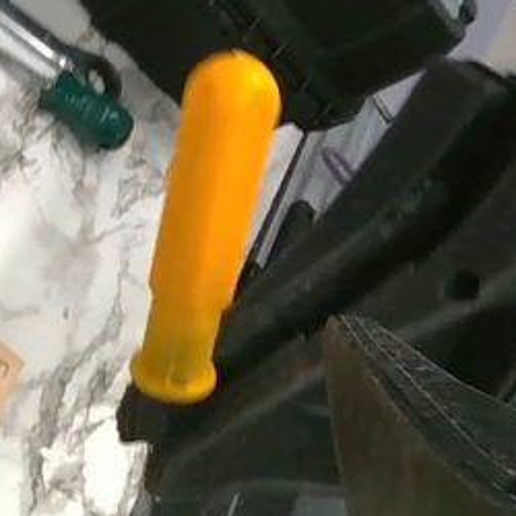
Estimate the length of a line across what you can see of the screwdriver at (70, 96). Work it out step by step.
Real size ~ 8.8 cm
Edge pixels: (14, 52), (124, 139)
Size in pixels = sqrt((124 - 14)**2 + (139 - 52)**2) = 140 px
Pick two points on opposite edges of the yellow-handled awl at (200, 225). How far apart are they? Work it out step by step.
Real size ~ 1.8 cm
Edge pixels: (161, 216), (247, 237)
Size in pixels = sqrt((247 - 161)**2 + (237 - 216)**2) = 89 px
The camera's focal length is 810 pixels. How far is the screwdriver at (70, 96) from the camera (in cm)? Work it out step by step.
Distance = focal length * real size / size in pixels = 810 * 8.8 / 140 = 50.9 cm
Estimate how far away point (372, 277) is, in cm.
19.8
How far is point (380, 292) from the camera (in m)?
0.18
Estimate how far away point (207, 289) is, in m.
0.16
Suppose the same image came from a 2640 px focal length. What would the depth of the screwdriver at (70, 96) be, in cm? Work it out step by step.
Distance = focal length * real size / size in pixels = 2640 * 8.8 / 140 = 165.9 cm
